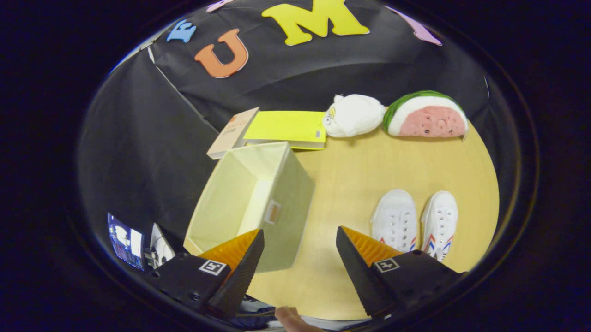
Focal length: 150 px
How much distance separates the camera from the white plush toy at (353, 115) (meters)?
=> around 0.350m
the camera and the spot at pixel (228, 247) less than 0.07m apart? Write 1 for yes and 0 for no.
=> 0
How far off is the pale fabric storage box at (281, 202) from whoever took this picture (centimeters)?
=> around 23.9cm
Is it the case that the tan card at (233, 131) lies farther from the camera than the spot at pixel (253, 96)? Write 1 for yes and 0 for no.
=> 0
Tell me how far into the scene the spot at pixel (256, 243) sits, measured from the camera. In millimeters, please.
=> around 113mm
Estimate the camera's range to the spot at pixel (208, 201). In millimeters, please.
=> around 295mm
